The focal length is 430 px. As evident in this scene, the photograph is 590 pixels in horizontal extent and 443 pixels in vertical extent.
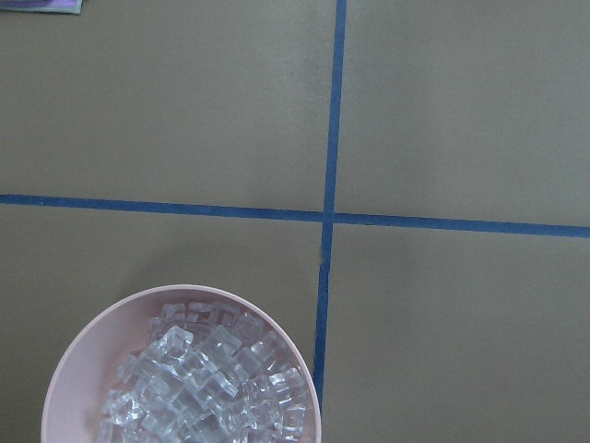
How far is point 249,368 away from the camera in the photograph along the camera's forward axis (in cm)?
34.3

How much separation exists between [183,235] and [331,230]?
0.478 ft

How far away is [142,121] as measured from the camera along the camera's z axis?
0.442m

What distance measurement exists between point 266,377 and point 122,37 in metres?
0.378

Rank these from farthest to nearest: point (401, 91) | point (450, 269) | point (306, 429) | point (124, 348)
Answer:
point (401, 91)
point (450, 269)
point (124, 348)
point (306, 429)

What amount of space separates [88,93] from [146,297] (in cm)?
25.2

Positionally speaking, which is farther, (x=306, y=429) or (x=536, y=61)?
(x=536, y=61)

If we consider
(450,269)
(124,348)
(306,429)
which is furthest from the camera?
(450,269)

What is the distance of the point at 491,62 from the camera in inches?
16.91

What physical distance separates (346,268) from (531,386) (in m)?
0.197

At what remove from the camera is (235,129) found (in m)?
0.435

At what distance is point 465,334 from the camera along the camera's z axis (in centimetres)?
39.5

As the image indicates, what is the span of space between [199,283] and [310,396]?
0.533 ft

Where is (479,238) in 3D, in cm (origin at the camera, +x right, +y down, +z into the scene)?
(17.5, 1.8, 40.7)

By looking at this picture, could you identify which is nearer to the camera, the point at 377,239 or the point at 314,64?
the point at 377,239

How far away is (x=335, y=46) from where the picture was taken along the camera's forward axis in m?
0.441

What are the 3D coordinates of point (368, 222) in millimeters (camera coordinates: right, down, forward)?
(70, 3, 414)

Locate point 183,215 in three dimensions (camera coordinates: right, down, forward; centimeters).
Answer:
(-11.2, -0.5, 42.5)

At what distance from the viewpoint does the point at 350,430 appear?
1.275 ft

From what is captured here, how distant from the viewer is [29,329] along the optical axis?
1.368 ft

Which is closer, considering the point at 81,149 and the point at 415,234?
the point at 415,234

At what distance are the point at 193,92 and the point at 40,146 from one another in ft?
0.556

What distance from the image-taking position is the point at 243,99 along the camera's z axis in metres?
0.439
